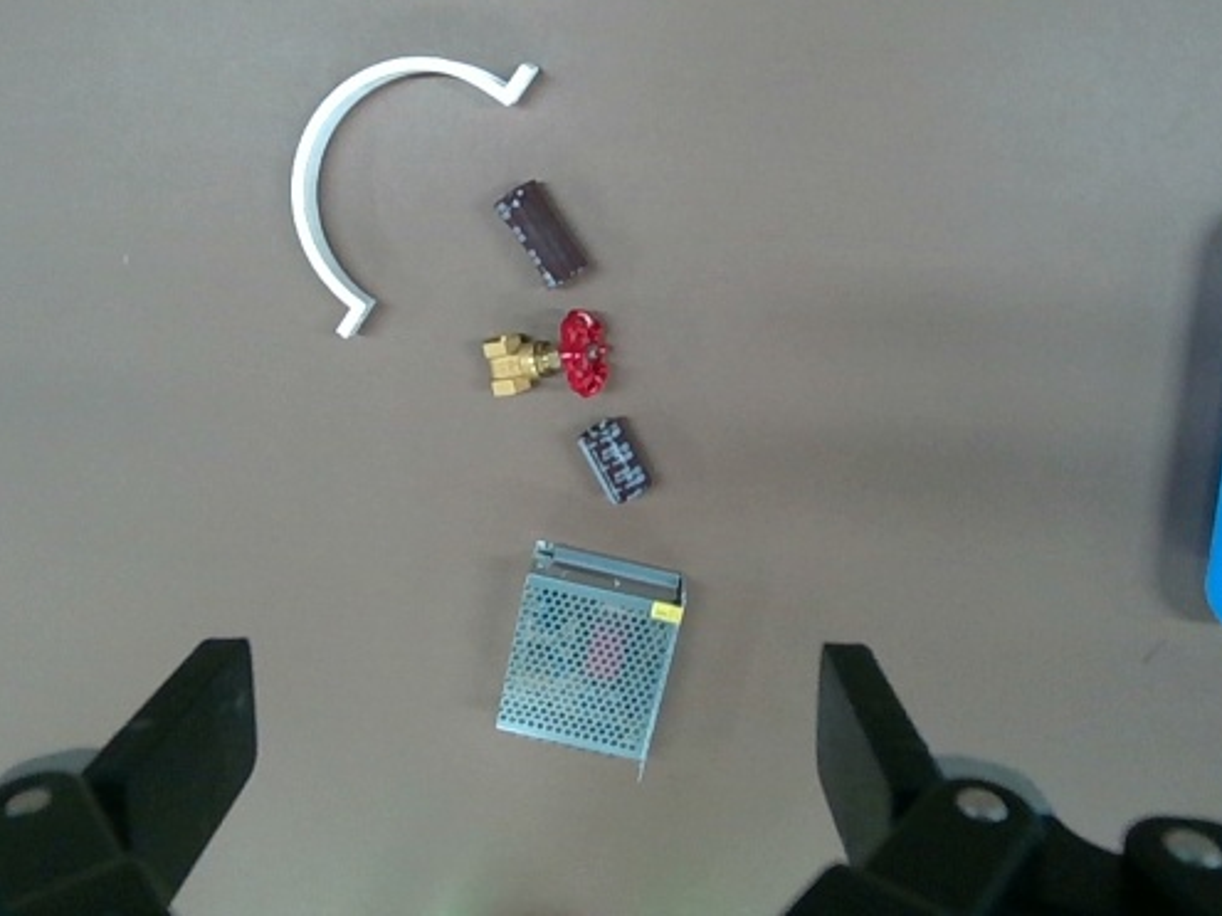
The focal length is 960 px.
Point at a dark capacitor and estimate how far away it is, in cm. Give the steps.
Pixel: (618, 458)
Edges: (597, 422), (633, 498)
Apparent size = √((633 − 597)² + (498 − 422)²) = 84 px
Actual size ≈ 5.1 cm
Depth = focal length × actual size ÷ apparent size = 960 × 5.1 ÷ 84 = 58.3 cm
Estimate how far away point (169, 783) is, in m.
0.122
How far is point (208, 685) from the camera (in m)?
0.133
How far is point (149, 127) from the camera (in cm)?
59.5
